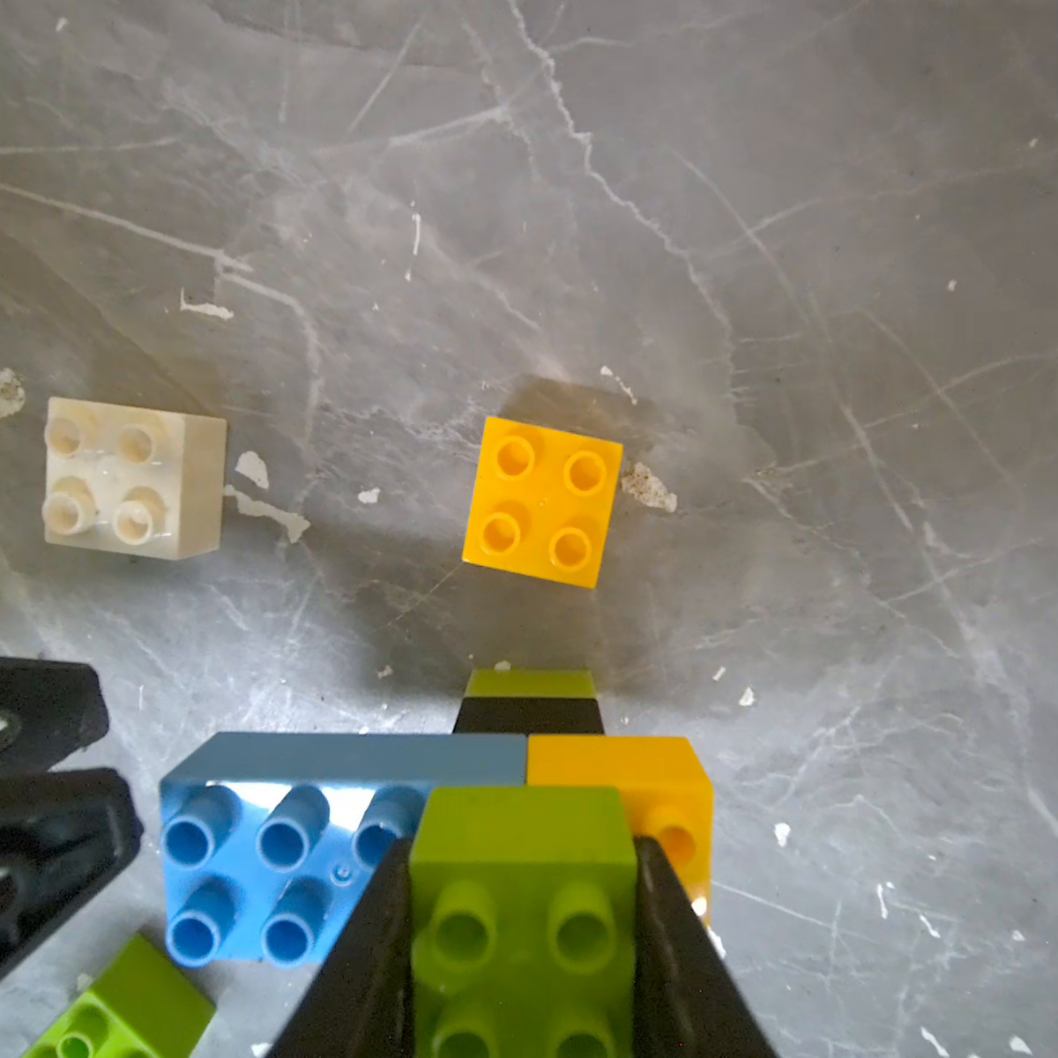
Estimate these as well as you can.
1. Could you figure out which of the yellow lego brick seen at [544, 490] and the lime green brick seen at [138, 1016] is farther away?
the lime green brick
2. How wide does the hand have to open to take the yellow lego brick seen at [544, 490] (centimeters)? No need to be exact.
3 cm
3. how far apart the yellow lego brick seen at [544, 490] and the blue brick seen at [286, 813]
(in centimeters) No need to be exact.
8 cm
